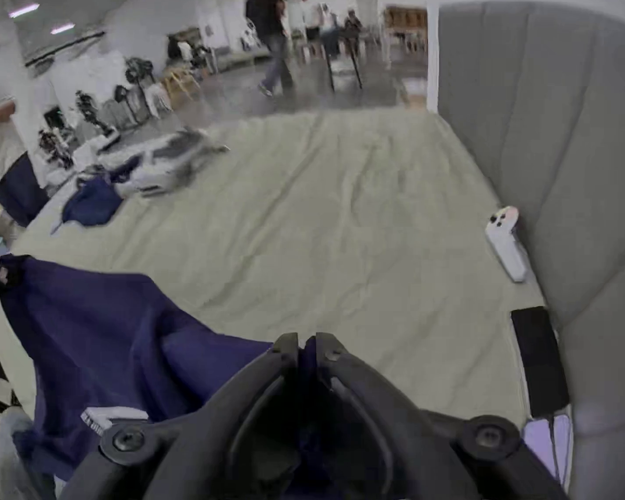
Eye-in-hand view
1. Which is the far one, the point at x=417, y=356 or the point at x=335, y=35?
point at x=335, y=35
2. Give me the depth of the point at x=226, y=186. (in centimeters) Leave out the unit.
56.8
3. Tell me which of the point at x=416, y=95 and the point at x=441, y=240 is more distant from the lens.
point at x=416, y=95
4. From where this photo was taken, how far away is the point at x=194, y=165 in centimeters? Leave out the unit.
62.8
